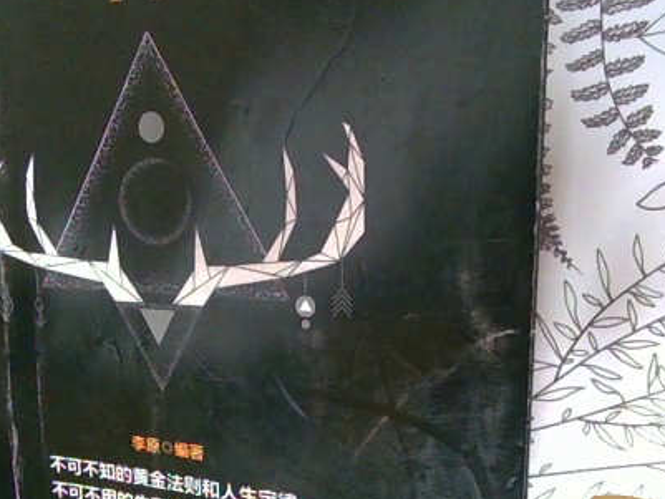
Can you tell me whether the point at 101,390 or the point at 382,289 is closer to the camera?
Closer: the point at 382,289
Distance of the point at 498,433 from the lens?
Depth: 112 mm.
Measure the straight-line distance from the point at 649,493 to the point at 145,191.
They're about 114 mm apart.
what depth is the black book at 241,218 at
Around 123 mm.
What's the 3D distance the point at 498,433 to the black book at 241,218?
Around 61 mm, point to point.
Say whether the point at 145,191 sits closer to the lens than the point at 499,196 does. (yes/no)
no
